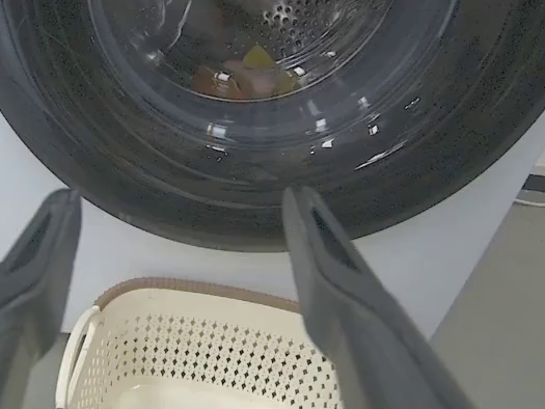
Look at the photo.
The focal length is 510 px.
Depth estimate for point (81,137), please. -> The camera is 17 inches from point (81,137).
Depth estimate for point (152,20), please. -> The camera is 18 inches from point (152,20).
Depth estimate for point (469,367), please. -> The camera is 31 inches from point (469,367).
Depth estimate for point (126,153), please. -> The camera is 17 inches from point (126,153).
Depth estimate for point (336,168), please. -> The camera is 19 inches from point (336,168).
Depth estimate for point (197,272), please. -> The camera is 23 inches from point (197,272).
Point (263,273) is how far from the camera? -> Estimated at 23 inches.
